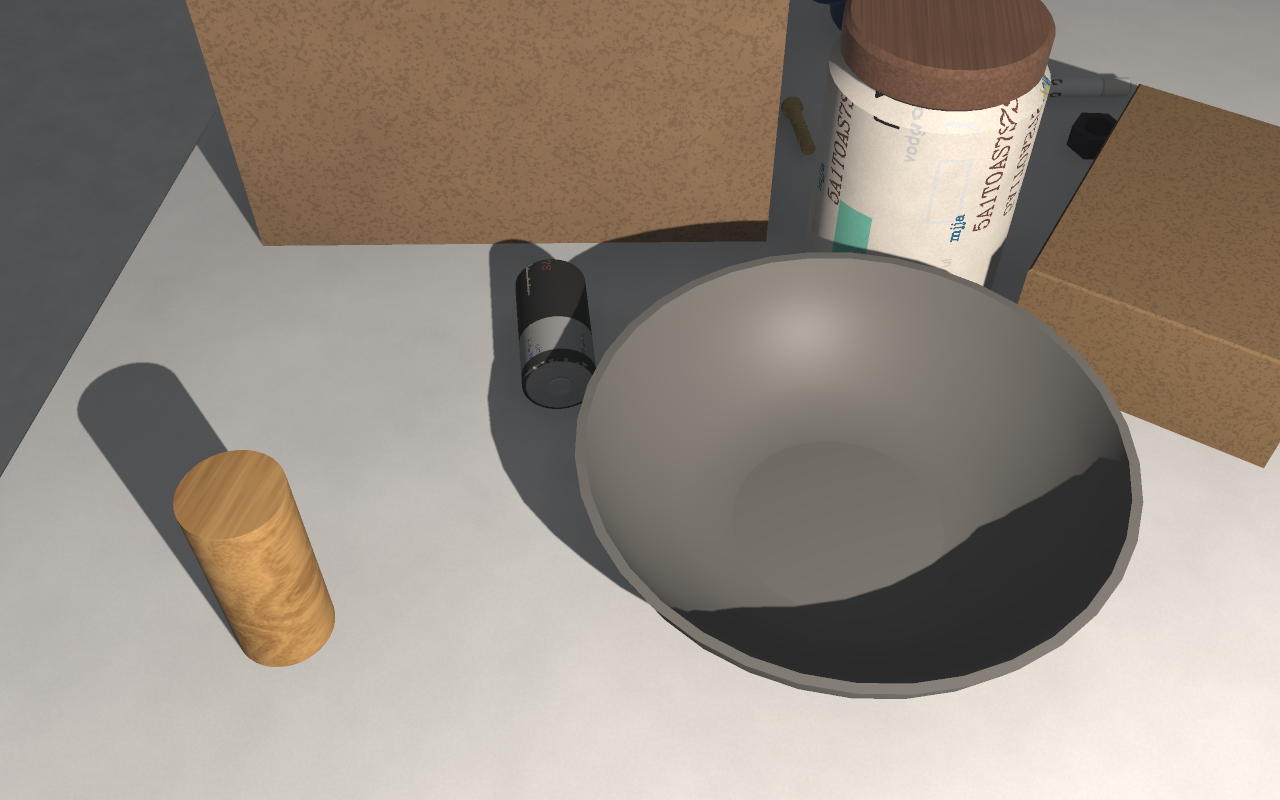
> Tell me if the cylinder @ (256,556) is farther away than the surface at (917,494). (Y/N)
N.
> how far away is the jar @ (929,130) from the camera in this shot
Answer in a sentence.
The jar @ (929,130) sits 38.5 cm from the camera.
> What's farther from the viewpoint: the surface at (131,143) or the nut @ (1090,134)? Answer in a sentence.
Between the nut @ (1090,134) and the surface at (131,143), the one that lies farther from the camera is the surface at (131,143).
